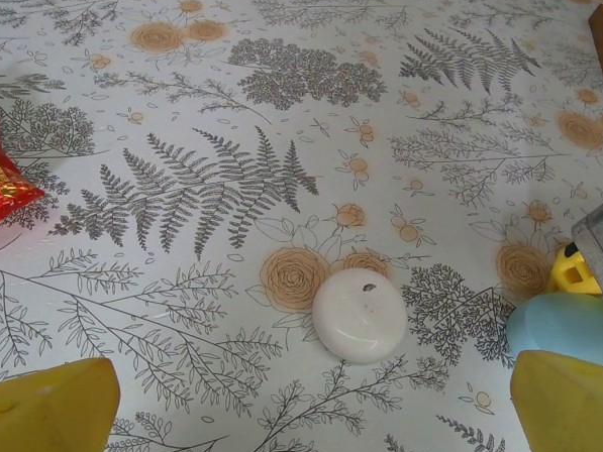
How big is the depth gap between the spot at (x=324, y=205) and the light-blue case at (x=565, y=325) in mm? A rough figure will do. 54
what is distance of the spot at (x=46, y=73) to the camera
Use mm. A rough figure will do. 284
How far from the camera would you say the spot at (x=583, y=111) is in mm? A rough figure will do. 351
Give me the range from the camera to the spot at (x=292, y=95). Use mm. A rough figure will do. 308
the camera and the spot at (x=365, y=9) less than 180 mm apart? no
